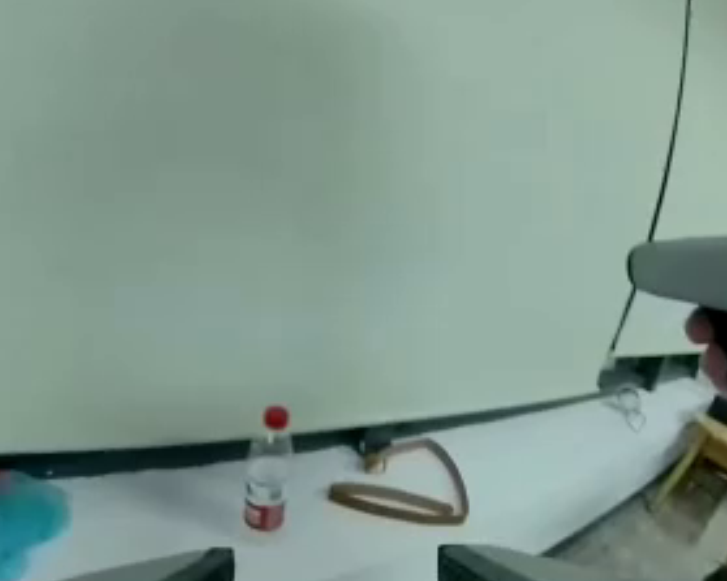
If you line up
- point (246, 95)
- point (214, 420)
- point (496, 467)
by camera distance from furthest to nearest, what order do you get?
point (496, 467) > point (214, 420) > point (246, 95)

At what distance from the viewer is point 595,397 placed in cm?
142.3

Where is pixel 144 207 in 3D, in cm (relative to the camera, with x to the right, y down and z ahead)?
(-25.6, -10.7, 43.1)

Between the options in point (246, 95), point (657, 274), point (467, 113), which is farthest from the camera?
point (467, 113)

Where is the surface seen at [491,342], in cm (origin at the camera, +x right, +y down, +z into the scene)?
(27.1, 10.5, 81.3)

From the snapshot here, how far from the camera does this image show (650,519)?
1.30 metres

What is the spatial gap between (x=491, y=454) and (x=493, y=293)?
418 mm

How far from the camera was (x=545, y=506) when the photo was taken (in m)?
0.79

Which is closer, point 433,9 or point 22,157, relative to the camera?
point 22,157

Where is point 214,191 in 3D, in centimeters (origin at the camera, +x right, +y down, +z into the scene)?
(-18.1, -12.7, 47.0)

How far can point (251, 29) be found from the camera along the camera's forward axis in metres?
0.44

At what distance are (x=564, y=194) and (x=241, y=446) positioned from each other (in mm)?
851

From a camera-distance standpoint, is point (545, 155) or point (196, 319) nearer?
point (196, 319)

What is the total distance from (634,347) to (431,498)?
3.381 feet

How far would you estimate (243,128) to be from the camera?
468mm

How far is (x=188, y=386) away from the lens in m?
0.51

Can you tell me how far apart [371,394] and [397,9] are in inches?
24.16

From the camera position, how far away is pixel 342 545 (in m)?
0.54

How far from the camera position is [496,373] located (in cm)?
85.5

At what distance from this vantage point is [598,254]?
93.9 cm

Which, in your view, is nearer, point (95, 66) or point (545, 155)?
point (95, 66)

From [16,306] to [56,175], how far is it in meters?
0.16

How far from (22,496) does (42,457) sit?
0.09 meters
